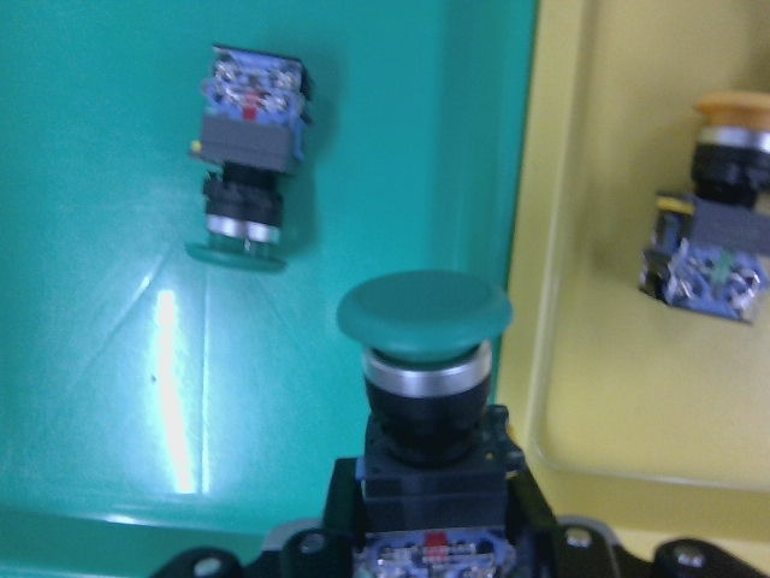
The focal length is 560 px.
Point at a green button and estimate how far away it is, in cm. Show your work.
Pixel: (418, 316)
Edges: (338, 316), (511, 316)
Size in pixels = 511 - 338 = 173 px
True size ~ 4.2 cm
Distance from the camera = focal length * true size / size in pixels = 560 * 4.2 / 173 = 13.6 cm
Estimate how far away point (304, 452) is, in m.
0.249
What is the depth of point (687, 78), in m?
0.221
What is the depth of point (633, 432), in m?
0.243
